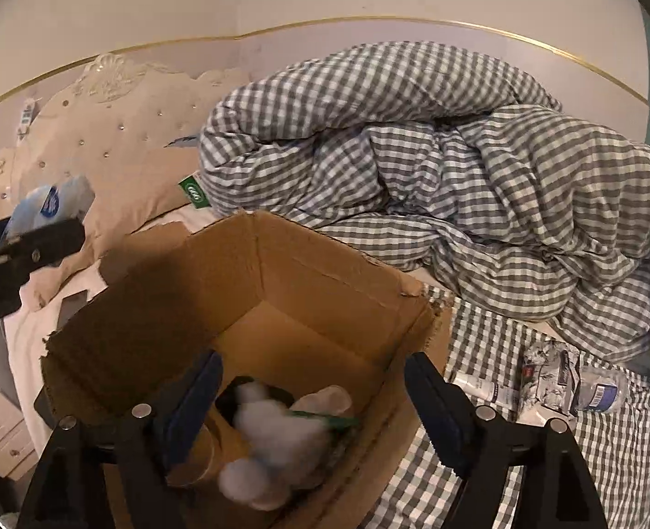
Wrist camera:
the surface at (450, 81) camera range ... 31 cm.
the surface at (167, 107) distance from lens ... 96 cm.
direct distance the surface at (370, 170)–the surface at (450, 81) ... 19 cm.
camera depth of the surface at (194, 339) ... 31 cm.
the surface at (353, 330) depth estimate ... 32 cm.
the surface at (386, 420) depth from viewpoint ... 14 cm.
